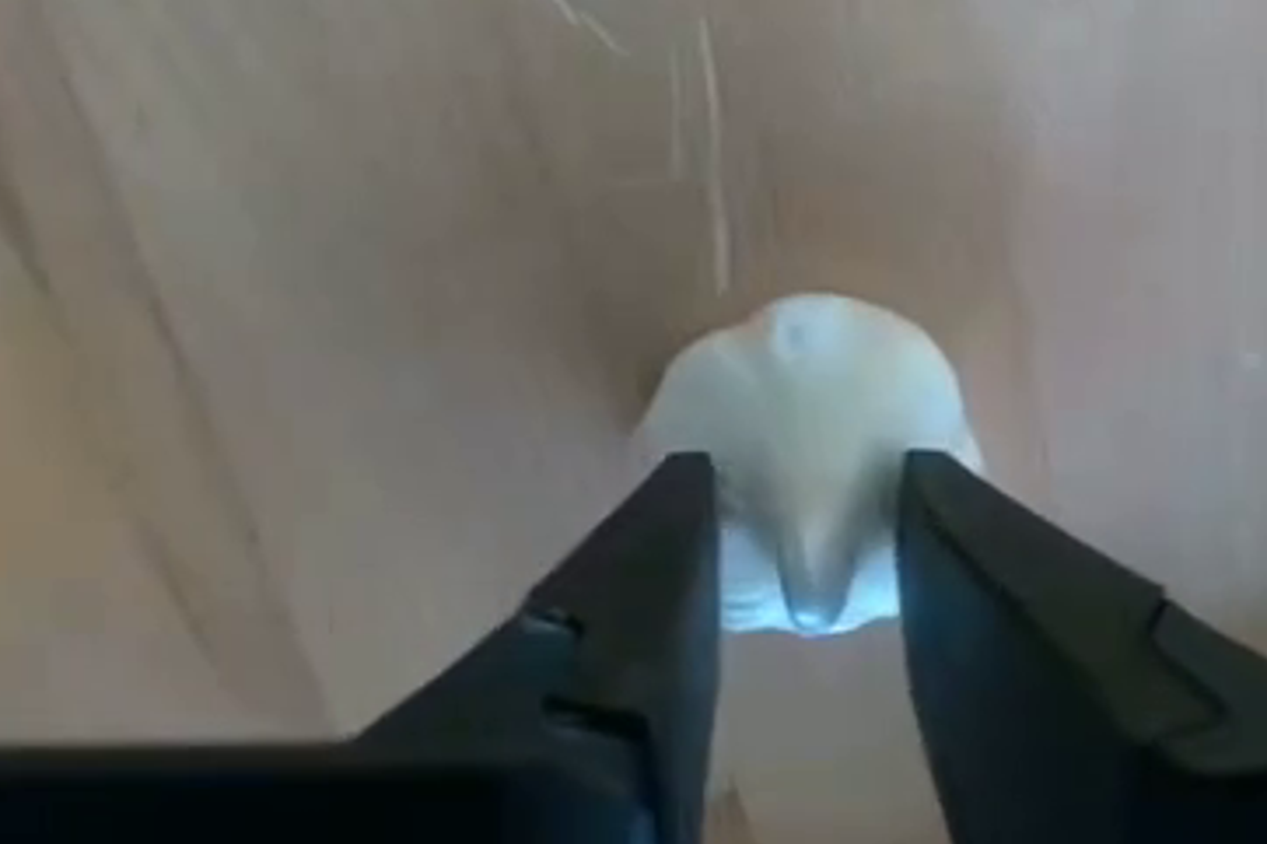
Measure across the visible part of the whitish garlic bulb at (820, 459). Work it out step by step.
Real size ~ 3.3 cm
Opposite edges: (758, 317), (889, 615)
Size in pixels = sqrt((889 - 758)**2 + (615 - 317)**2) = 326 px
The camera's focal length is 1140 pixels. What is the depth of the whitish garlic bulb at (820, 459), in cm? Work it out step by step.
Distance from the camera = focal length * real size / size in pixels = 1140 * 3.3 / 326 = 11.5 cm
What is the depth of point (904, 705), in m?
0.142
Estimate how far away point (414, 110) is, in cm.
12.3
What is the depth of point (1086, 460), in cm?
13.2
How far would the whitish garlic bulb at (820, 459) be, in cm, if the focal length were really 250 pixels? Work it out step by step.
Distance from the camera = focal length * real size / size in pixels = 250 * 3.3 / 326 = 2.5 cm
